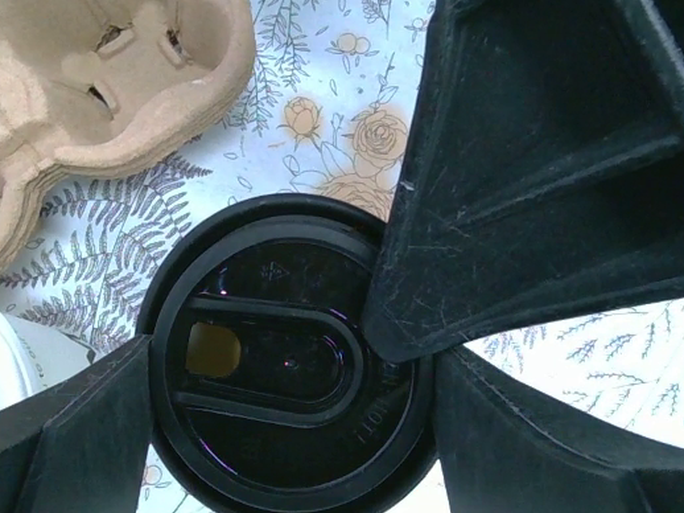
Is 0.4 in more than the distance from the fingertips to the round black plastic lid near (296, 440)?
no
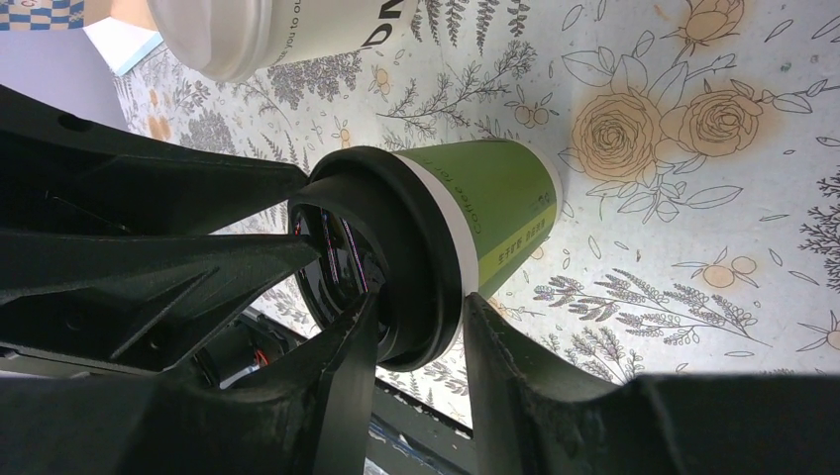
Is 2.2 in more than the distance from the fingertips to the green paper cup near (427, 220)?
yes
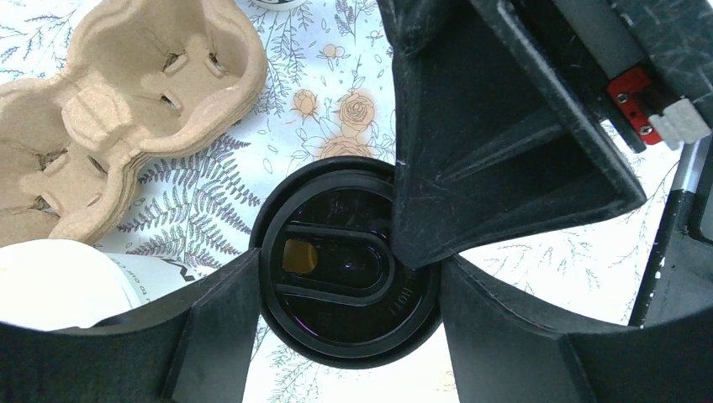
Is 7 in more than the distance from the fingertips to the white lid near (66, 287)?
yes
